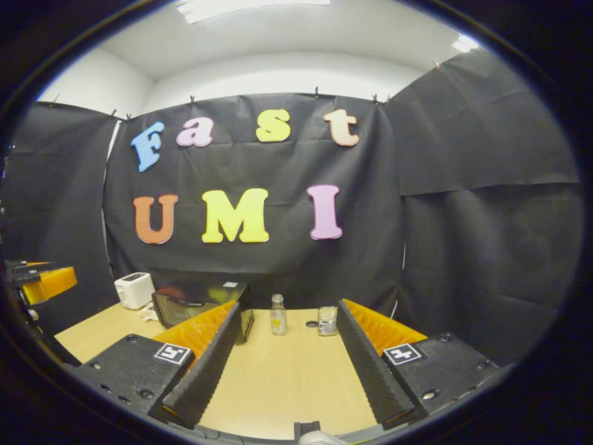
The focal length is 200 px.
Query: Could you estimate how far pixel [159, 301] is from the camera?
Result: It's about 51.6 cm away.
Query: Give the 3D distance separating pixel [293, 126] and pixel [319, 187].
Result: Roughly 42.6 cm.
Query: If I'm looking through this camera, how far away is pixel [152, 173]?
Result: Approximately 89.6 cm.
Query: Would you say pixel [293, 126] sits under 200 cm away from the camera? Return a boolean.
Result: true
Query: Between pixel [159, 301] and pixel [265, 369], what's the distance?
Result: The distance is about 44.2 cm.
Query: Which is further off, pixel [265, 369] or pixel [319, 187]?
Result: Pixel [319, 187], I'd say.
Query: Give the 3D distance separating pixel [152, 173] and pixel [360, 262].
Result: Somewhere around 128.0 cm.
Query: Quick one: depth of pixel [180, 147]?
Result: 93.5 cm or so.
